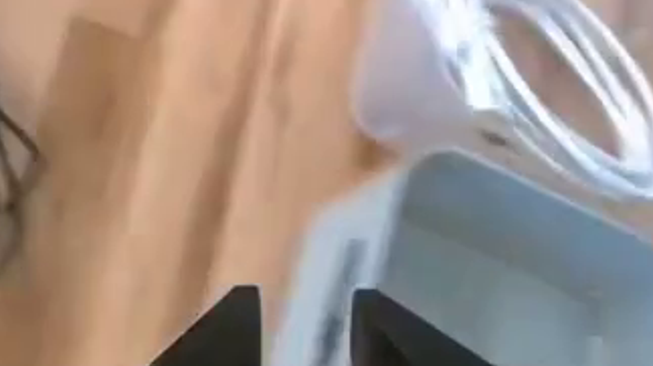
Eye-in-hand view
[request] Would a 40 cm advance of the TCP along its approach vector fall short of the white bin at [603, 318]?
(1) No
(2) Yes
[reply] 1
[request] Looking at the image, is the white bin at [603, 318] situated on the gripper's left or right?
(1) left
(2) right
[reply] 2
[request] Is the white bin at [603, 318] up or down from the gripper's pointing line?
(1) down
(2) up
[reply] 1
